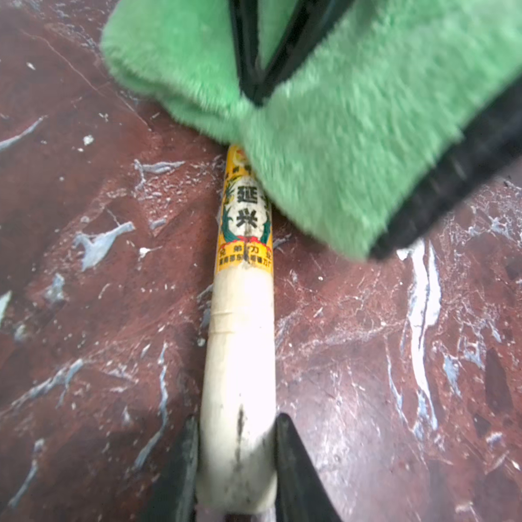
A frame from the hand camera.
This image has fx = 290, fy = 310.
Keeping the green fuzzy rag where it is, which way must the small sickle be moved to reach it, right or left? Answer: right
Using the orange label as the anchor, say whether the green fuzzy rag is right or left of it in the image. Answer: right
Does the orange label need to move down or up in the image so that it reaches the green fuzzy rag? Answer: up
